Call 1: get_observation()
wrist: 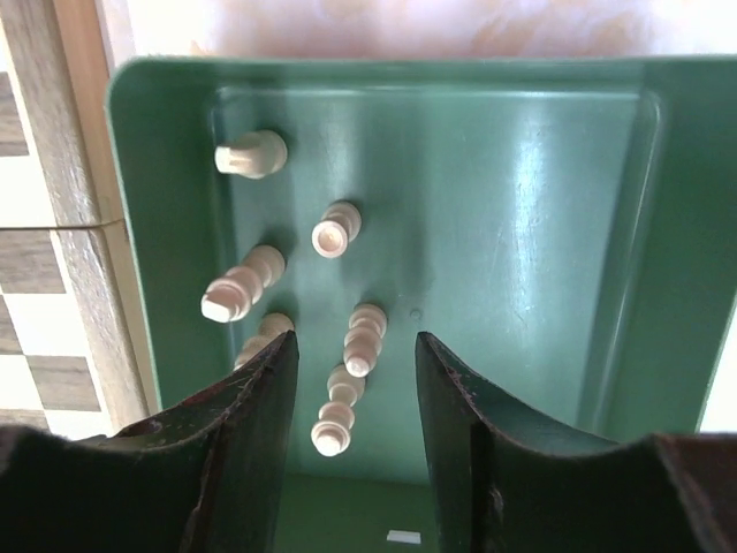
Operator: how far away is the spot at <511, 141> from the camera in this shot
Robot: approx. 0.174 m
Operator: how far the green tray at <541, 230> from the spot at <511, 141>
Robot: approx. 0.038 m
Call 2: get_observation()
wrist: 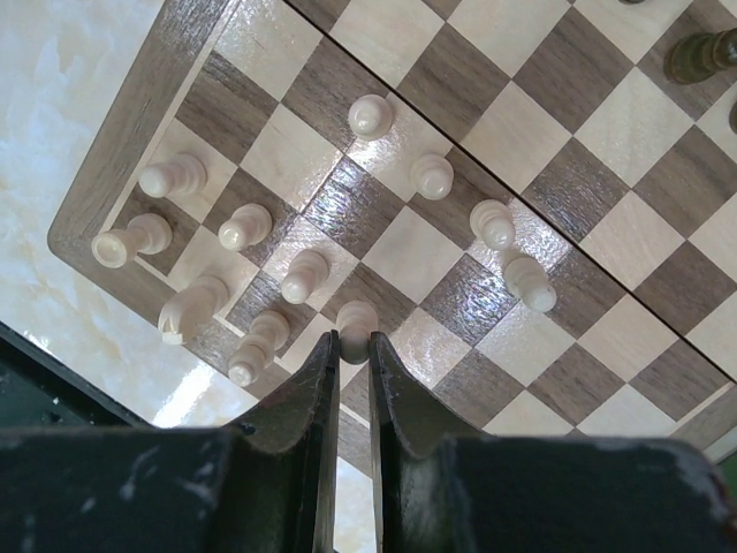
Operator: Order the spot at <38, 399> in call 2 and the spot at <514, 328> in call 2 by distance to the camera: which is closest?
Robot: the spot at <514, 328> in call 2
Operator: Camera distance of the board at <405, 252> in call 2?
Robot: approx. 0.183 m
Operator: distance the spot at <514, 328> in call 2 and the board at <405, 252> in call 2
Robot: approx. 0.056 m
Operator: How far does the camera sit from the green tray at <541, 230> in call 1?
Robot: approx. 0.184 m
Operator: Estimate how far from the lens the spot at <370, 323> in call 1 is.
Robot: approx. 0.190 m
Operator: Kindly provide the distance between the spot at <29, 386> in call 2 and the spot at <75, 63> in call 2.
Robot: approx. 0.175 m
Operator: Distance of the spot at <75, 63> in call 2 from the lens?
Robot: approx. 0.195 m
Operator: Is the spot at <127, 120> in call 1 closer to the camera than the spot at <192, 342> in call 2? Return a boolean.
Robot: true
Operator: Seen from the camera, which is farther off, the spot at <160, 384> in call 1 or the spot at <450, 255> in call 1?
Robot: the spot at <450, 255> in call 1
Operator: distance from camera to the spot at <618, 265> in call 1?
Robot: approx. 0.185 m
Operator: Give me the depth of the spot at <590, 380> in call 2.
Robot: approx. 0.194 m
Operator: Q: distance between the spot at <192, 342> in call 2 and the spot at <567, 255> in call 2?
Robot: approx. 0.166 m
